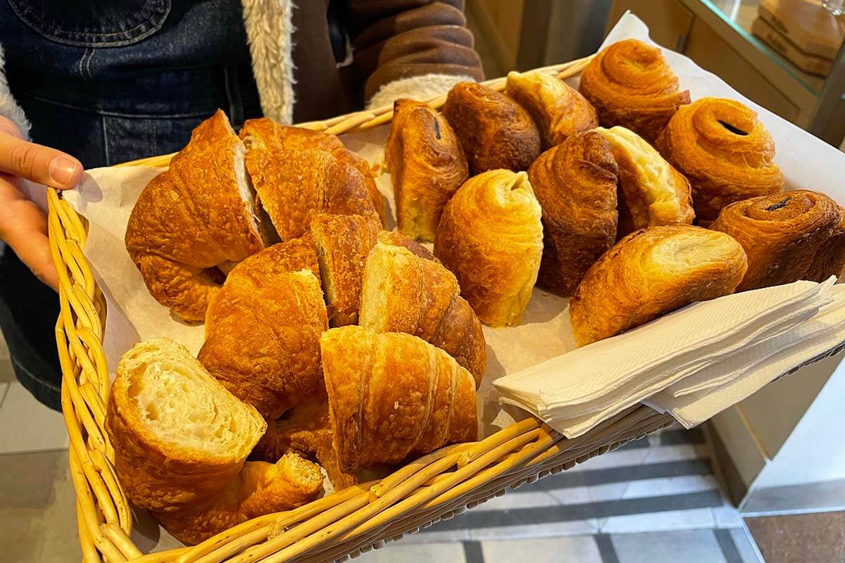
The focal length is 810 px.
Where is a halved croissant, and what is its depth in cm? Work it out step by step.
Pixel: (193, 447)
Opposite edges: (117, 374), (267, 512)
Apparent span = sqrt((267 - 117)^2 + (512 - 374)^2) = 204 px
Physical span: about 11.1 cm
Distance = focal length * physical span / apparent span = 810 * 11.1 / 204 = 44.1 cm
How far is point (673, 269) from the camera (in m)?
0.503
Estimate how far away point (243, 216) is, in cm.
51.7
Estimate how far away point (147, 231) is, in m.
0.529
